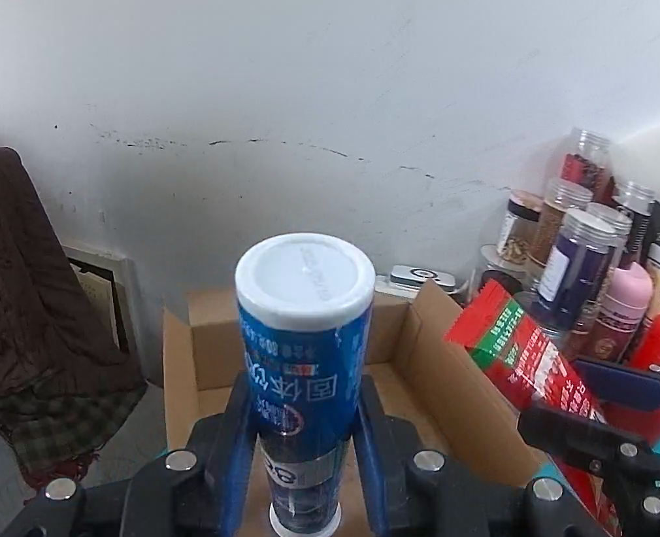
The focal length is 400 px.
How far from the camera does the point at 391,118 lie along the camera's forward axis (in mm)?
537

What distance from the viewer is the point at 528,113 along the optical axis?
0.476 metres

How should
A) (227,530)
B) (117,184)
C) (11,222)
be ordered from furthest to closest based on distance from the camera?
(117,184) → (11,222) → (227,530)

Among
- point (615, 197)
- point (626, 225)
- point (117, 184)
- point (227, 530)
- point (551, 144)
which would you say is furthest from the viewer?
point (117, 184)

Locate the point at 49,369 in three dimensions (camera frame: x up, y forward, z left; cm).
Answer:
(-18.7, 59.4, 51.8)

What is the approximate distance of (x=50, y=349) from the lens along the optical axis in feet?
2.015

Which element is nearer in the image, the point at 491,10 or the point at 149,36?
the point at 491,10

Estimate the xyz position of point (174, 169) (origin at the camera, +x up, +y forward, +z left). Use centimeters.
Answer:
(18.0, 66.6, 27.6)

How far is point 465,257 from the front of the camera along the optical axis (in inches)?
23.42

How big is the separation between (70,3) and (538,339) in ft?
3.042

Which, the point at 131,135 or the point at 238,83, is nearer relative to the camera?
the point at 238,83

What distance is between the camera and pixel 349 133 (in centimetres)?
56.2

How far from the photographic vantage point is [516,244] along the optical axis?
1.690ft

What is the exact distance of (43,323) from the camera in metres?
0.612

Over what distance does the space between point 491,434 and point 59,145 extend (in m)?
0.942

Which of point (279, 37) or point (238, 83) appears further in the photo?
point (238, 83)

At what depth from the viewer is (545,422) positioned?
12.7cm

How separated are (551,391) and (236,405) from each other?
4.95 inches

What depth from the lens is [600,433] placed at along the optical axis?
0.358 feet

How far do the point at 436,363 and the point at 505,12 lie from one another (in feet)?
1.507

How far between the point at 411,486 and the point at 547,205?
44.1 centimetres

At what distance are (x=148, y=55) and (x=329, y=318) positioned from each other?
2.326ft

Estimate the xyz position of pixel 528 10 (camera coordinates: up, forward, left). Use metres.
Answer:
(0.346, 0.411, -0.274)
